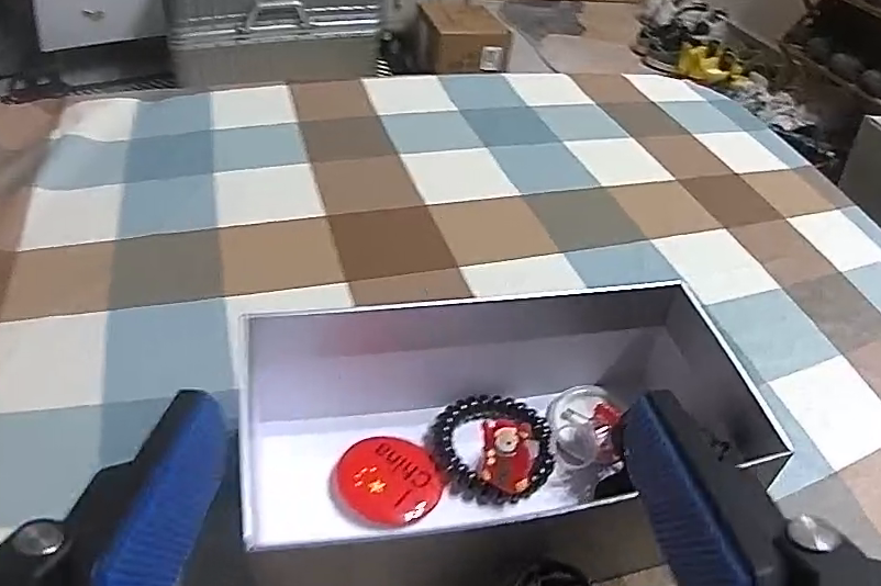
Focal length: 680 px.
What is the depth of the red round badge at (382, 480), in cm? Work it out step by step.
Real size ≈ 4.2 cm
Edges: (338, 458), (436, 507)
Size in pixels = √((436 − 338)² + (507 − 458)²) = 110 px
Depth = focal length × real size ÷ size in pixels = 680 × 4.2 ÷ 110 = 26.0 cm
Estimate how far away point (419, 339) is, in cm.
25.9
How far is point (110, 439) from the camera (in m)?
0.26
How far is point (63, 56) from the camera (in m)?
1.53
